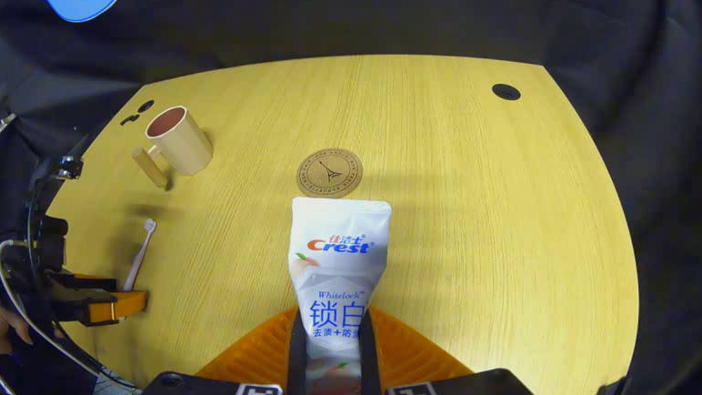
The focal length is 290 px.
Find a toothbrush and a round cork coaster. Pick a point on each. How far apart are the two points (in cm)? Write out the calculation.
Toothbrush: pixel (128, 286), depth ≈ 31.9 cm
Round cork coaster: pixel (330, 167), depth ≈ 40.9 cm
Offset across the image ≈ 34.0 cm
Depth offset = 40.9 − 31.9 = 9.0 cm
Total distance = √(offset across the image² + depth offset²) = √(34.0² + 9.0²) = 35.2 cm
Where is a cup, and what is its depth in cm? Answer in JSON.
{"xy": [176, 136], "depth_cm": 38.4}
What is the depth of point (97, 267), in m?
0.354
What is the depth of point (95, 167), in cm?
53.5
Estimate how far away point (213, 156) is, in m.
0.468
